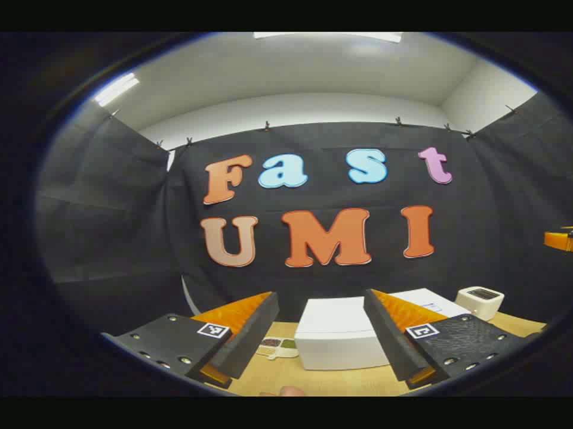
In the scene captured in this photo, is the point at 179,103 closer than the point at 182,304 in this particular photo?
No

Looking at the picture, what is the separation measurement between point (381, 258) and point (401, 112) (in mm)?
1472

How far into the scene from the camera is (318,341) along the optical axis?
13.92 inches

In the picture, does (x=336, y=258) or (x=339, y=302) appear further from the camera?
(x=336, y=258)

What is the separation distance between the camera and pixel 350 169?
81.1 centimetres

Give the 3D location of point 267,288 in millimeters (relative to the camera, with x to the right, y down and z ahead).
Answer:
(-96, 376, 804)

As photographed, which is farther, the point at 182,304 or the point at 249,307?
the point at 182,304

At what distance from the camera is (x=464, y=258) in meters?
0.601

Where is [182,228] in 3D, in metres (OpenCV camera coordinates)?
(-0.620, 0.090, 1.017)

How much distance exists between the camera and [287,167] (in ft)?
2.952

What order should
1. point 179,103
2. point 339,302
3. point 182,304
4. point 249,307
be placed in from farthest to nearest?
point 179,103 > point 182,304 > point 339,302 > point 249,307

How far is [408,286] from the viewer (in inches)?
25.81

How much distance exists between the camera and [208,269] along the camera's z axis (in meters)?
0.915

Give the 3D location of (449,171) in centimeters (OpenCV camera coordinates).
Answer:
(81.3, -25.8, 68.2)

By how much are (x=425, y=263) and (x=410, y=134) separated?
29.67 inches

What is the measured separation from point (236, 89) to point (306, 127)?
3.458 ft

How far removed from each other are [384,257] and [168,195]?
1.258 meters

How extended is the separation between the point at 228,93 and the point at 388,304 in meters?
1.955

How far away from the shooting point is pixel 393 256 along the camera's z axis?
2.276ft

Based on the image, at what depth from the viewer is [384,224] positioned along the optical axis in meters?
0.725

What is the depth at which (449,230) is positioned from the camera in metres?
0.641

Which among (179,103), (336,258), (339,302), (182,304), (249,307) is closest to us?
(249,307)

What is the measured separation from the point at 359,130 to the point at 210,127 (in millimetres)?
1248
